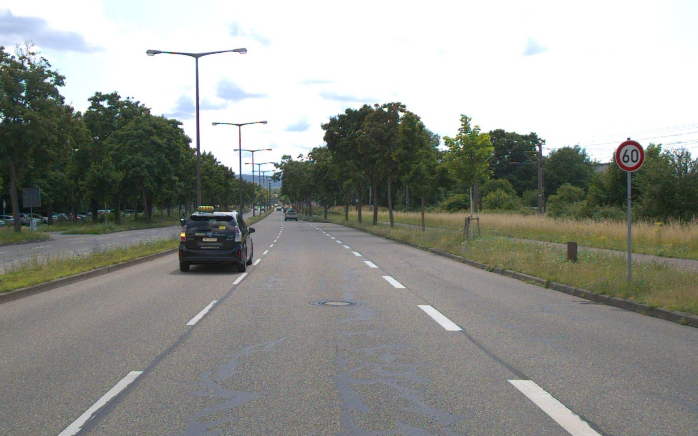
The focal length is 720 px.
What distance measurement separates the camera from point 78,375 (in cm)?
686

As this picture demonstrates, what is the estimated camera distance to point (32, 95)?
47050mm

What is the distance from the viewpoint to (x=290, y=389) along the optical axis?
21.5 ft

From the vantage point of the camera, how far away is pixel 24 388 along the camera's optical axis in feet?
20.7

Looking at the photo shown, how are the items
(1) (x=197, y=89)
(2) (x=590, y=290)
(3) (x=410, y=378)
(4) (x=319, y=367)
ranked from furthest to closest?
(1) (x=197, y=89) > (2) (x=590, y=290) > (4) (x=319, y=367) > (3) (x=410, y=378)

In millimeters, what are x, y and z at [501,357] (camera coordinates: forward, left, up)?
(8183, -1717, -1495)

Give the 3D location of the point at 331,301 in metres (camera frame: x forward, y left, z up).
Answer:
(13.09, 0.32, -1.45)

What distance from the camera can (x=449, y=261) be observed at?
24872 millimetres

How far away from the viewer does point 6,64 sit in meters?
46.1

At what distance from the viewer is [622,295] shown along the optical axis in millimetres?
13845

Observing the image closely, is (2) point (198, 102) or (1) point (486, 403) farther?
(2) point (198, 102)

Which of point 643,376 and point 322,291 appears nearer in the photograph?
point 643,376

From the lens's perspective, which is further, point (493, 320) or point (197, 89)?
point (197, 89)

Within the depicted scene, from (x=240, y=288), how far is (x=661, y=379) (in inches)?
370

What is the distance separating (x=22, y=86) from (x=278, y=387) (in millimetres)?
47891

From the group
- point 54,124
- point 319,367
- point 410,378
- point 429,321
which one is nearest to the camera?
point 410,378

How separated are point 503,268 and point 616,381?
44.6 feet

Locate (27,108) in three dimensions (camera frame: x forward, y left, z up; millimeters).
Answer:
(46057, 20727, 6758)

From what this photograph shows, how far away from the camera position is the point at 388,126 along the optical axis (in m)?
54.1

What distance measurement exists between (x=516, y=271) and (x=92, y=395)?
589 inches

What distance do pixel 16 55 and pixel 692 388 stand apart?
47.7 m

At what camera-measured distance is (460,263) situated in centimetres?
2381

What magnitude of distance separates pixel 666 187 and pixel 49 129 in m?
39.0
